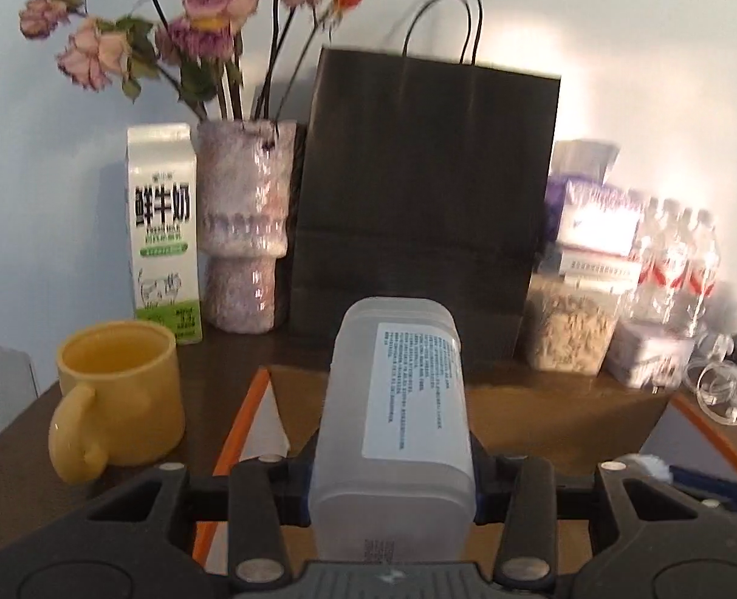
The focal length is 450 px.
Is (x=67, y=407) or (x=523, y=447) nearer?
(x=67, y=407)

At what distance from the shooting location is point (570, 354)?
482 millimetres

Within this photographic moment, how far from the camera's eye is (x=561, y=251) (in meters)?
0.415

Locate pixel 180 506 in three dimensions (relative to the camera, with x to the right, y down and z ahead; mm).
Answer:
(-39, 41, 79)

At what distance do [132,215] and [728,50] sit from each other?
2.699 ft

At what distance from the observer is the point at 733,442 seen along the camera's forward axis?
1.156 ft

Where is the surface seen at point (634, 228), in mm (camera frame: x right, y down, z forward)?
(283, -81, 423)

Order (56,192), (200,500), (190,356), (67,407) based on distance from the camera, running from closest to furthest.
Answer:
(200,500) < (67,407) < (190,356) < (56,192)

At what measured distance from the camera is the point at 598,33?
467mm

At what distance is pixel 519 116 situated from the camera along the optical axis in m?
0.414

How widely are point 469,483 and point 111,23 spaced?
48.8cm

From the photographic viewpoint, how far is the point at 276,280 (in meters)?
0.516

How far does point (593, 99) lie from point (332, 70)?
0.338 meters

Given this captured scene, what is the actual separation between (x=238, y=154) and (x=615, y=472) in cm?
43.7

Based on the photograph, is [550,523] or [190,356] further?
[190,356]

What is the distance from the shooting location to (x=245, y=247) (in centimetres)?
46.4

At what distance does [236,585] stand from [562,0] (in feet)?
2.135

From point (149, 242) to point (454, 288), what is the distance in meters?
0.319

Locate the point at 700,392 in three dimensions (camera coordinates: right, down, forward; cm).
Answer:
(40.2, 10.8, 43.4)

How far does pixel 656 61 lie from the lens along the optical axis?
46.9cm

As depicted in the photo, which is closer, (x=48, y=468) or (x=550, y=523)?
(x=550, y=523)

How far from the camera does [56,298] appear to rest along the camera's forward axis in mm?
638

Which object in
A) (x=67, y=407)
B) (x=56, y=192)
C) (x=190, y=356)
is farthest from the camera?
(x=56, y=192)
